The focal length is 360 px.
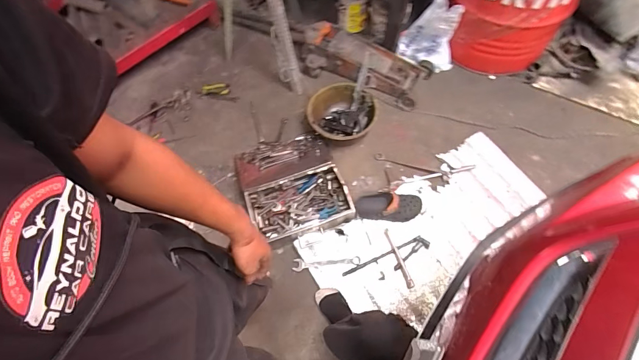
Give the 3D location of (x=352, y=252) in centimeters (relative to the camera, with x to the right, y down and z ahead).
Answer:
(13.0, 28.8, 142.2)

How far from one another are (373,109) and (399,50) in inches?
19.83

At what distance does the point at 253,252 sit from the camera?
0.594 meters

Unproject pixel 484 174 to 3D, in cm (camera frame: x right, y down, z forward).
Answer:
(72.3, -2.3, 156.4)

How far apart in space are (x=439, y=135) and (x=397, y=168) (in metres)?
0.270

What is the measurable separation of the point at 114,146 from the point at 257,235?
0.296 metres

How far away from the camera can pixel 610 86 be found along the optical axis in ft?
5.725

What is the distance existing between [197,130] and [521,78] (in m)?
1.670

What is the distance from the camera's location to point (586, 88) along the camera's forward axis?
69.65 inches

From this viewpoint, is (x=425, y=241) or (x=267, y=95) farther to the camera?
(x=267, y=95)

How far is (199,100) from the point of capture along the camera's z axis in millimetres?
1836

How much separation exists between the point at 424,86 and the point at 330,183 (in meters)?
0.745

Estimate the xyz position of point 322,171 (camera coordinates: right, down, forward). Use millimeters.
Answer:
(12, -35, 1535)

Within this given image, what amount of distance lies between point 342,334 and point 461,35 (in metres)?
1.523

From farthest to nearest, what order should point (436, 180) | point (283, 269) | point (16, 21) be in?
point (436, 180) → point (283, 269) → point (16, 21)

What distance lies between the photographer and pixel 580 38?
5.940 ft

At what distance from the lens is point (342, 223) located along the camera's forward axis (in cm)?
146.0

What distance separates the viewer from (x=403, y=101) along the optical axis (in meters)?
1.747

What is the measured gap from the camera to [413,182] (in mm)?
1571

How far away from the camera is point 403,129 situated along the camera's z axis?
1.705m

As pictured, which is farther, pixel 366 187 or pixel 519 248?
pixel 366 187

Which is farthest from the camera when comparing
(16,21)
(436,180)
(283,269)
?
(436,180)

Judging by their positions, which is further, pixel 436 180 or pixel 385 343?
pixel 436 180
